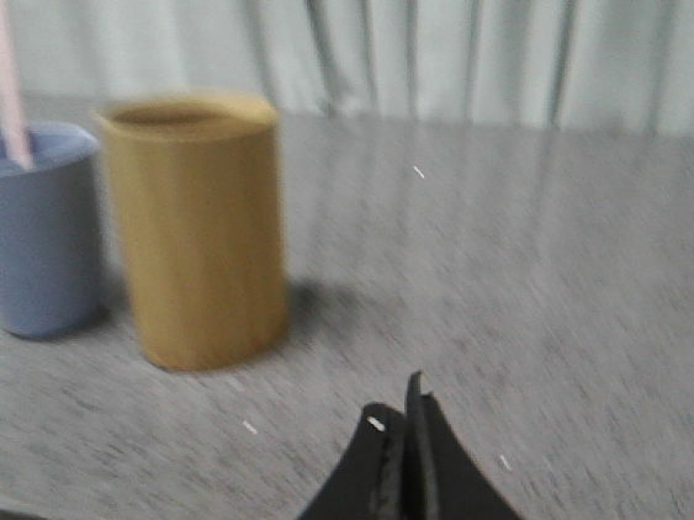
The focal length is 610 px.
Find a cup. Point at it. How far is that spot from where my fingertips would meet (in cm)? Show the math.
Where the fingertips would meet: pixel (406, 448), depth ≈ 11.7 cm
Cup: pixel (43, 227), depth ≈ 30.7 cm
Forward = object depth - fingertip depth = 30.7 - 11.7 = 19.0 cm
Right of the fingertips ≈ -17.7 cm
Down from the fingertips ≈ -5.9 cm
Distance = sqrt(forward^2 + right^2 + down^2) = sqrt(19.0^2 + (-17.7)^2 + (-5.9)^2) = 26.6 cm
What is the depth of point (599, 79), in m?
0.714
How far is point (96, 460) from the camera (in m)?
0.264
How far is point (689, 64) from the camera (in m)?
0.686
